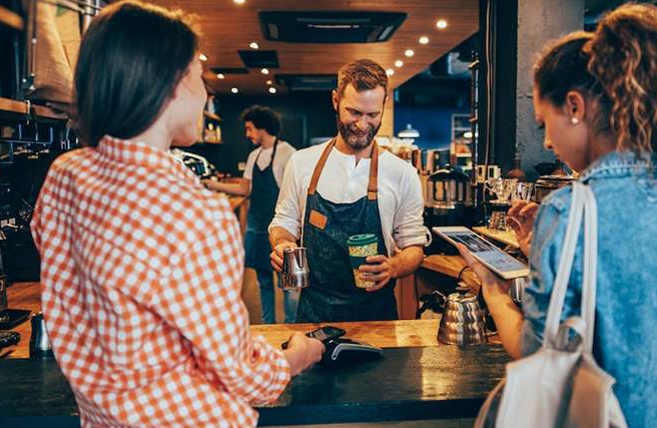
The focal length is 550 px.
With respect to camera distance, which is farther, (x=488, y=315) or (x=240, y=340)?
(x=488, y=315)

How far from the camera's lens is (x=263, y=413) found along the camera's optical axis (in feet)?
4.09

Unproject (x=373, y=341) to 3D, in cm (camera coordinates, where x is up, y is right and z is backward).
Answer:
(-43, 15, -186)

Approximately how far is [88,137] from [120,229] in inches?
8.5

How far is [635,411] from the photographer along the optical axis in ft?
3.26

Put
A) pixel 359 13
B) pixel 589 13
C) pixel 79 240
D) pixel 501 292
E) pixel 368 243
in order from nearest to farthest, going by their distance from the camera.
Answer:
pixel 79 240 < pixel 501 292 < pixel 368 243 < pixel 359 13 < pixel 589 13

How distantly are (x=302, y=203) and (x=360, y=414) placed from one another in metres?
1.38

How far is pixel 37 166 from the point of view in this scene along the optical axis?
2338 mm

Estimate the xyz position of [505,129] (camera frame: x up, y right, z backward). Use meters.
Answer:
(0.60, 1.25, -3.82)

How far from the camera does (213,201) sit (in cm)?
88

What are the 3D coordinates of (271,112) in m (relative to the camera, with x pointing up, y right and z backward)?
(0.97, -0.54, -5.23)

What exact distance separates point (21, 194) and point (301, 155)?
3.86ft

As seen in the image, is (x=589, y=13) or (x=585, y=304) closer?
(x=585, y=304)

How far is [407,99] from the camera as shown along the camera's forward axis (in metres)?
16.4

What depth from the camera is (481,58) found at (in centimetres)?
425

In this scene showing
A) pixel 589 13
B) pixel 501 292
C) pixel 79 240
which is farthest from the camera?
pixel 589 13

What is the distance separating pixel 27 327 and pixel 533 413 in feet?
6.27

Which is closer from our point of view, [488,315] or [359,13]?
[488,315]

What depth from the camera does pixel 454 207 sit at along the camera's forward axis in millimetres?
3718

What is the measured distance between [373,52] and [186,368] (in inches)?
272

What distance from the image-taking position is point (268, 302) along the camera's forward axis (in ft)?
15.0

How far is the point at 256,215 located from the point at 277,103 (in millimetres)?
8660

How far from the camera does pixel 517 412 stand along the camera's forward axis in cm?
95
